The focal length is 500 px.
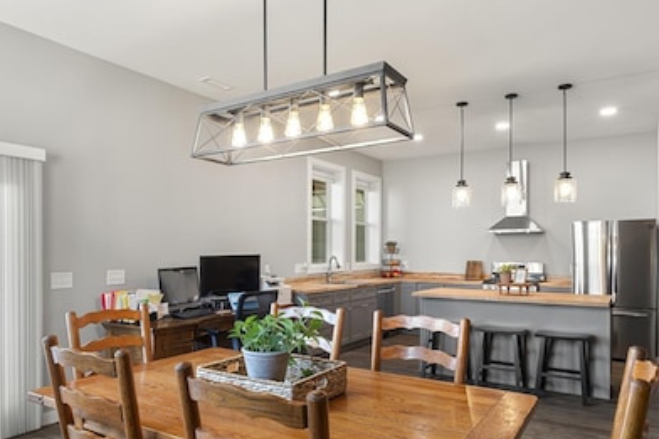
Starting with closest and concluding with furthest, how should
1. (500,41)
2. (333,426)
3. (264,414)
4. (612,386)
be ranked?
1. (264,414)
2. (333,426)
3. (500,41)
4. (612,386)

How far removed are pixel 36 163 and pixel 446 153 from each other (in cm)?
622

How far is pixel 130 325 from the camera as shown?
13.2ft

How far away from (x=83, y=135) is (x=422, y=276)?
5.79 metres

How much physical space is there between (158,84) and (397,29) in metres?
2.29

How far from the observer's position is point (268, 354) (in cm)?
186

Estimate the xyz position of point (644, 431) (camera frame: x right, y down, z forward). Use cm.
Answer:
(77, 52, 121)

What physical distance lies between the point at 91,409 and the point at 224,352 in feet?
4.43

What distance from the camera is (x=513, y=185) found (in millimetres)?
4880

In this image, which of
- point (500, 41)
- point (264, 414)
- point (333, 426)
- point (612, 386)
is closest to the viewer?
point (264, 414)

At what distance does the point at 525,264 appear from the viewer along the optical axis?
299 inches

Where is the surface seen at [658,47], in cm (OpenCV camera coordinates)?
(258, -133, 414)

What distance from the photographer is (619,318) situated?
6053 millimetres

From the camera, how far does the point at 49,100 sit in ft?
12.6

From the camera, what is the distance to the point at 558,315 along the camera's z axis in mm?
4705

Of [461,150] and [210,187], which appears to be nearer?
[210,187]

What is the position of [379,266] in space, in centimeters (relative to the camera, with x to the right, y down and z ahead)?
(85, 84, 870)

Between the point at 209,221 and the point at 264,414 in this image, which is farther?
the point at 209,221

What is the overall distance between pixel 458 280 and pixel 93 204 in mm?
5586

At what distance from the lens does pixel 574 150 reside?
7441mm

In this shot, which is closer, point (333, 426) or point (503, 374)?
point (333, 426)

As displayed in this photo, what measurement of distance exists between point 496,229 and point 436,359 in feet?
19.1

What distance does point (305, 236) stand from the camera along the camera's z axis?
6.78 metres
